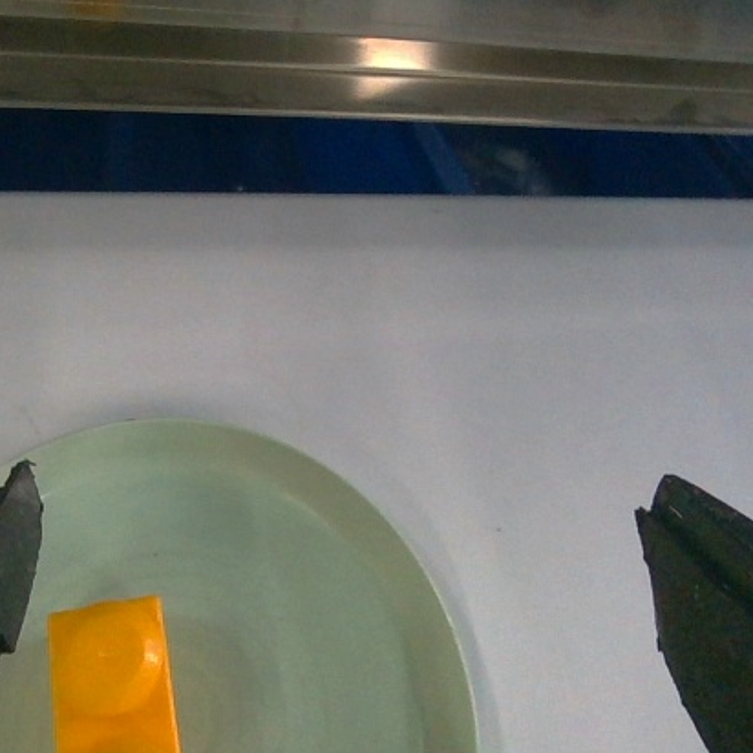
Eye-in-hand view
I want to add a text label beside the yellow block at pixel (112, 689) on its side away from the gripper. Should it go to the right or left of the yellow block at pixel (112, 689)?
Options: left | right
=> left
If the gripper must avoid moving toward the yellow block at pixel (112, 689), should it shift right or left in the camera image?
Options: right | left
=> right
